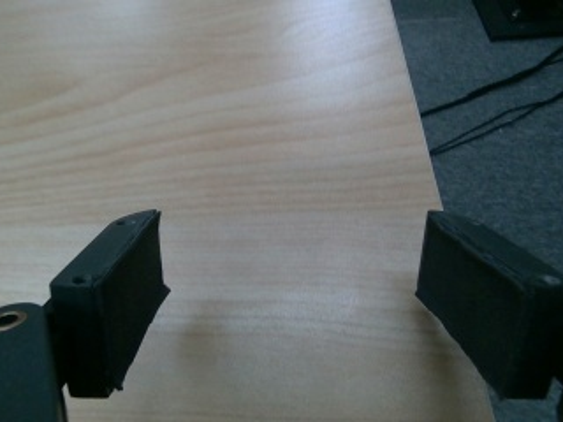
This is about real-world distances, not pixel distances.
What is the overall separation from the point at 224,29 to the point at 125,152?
87 mm

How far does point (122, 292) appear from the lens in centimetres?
7.4

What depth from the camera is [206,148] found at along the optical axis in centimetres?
15.3

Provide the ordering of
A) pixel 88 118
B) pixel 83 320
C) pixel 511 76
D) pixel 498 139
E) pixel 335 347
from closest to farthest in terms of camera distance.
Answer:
pixel 83 320
pixel 335 347
pixel 88 118
pixel 498 139
pixel 511 76

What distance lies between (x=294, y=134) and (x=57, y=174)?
0.099m

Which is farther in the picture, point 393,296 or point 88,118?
point 88,118

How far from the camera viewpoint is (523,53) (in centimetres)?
119.6

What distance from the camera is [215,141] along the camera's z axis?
6.08 inches

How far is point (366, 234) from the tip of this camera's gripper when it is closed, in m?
0.030

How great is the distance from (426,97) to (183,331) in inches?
46.25

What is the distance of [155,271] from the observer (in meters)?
0.092

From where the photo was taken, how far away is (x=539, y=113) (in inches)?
42.22

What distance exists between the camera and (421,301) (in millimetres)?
115

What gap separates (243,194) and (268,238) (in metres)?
0.021

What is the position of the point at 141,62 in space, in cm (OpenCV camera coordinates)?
(-7.0, -7.4, 18.6)

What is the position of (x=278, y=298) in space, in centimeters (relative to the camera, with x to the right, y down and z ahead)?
(-0.1, 2.7, 11.8)

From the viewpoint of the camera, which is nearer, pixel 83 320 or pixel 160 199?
pixel 83 320

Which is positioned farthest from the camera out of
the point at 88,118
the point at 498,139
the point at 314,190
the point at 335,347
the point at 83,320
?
the point at 498,139

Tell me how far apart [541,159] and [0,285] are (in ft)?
3.797

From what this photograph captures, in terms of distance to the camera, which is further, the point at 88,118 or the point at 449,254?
the point at 88,118

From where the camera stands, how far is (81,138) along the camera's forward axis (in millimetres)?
161

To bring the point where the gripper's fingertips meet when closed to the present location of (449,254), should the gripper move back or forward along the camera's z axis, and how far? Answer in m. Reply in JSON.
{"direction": "back", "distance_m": 0.027}

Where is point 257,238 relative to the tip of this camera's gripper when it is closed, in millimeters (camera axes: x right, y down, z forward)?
(-10, 1, 17)

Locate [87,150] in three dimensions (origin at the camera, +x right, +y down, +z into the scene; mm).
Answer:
(-83, -26, 158)

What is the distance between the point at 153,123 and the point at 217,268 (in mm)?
76

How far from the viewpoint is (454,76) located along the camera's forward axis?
1.170 meters

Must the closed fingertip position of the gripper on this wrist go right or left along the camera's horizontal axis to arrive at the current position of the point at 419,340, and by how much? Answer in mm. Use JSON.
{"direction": "right", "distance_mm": 36}
